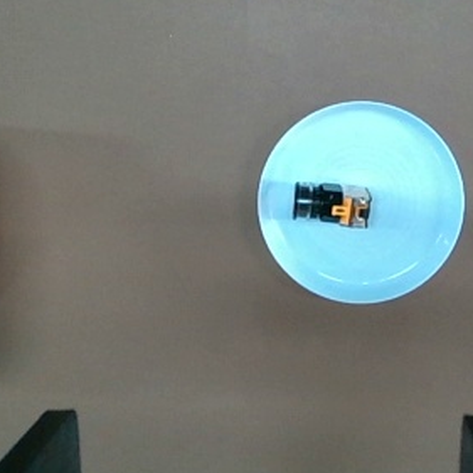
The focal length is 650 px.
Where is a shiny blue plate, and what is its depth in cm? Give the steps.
Position in the image: (372, 145)
Edge pixels: (258, 201), (463, 201)
Size in pixels = 463 - 258 = 205 px
True size ≈ 18.5 cm
Depth = focal length · true size / size in pixels = 650 · 18.5 / 205 = 58.7 cm
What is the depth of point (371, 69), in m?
0.585
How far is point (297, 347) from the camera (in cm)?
63.0
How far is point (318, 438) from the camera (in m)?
0.644
